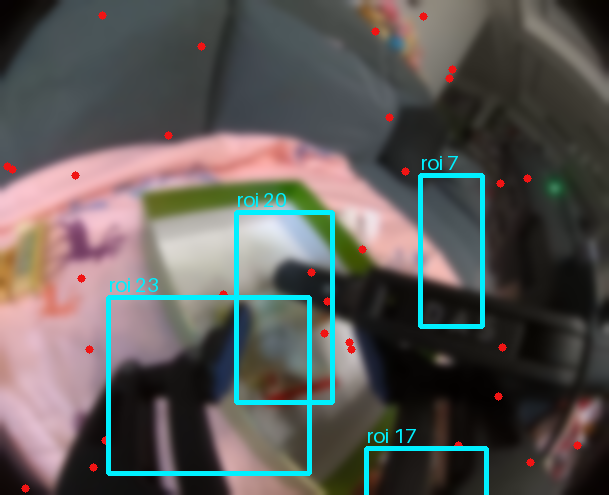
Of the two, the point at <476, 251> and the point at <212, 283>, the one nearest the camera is the point at <212, 283>.
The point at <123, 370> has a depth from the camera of 5.8 centimetres.
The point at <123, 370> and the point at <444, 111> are 206.2 centimetres apart.
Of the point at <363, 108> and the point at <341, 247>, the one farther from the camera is the point at <363, 108>.
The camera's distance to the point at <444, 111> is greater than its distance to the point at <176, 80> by 109.5 centimetres.
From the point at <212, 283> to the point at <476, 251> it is 89.9 centimetres.
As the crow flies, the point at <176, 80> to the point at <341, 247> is 36.1 centimetres.
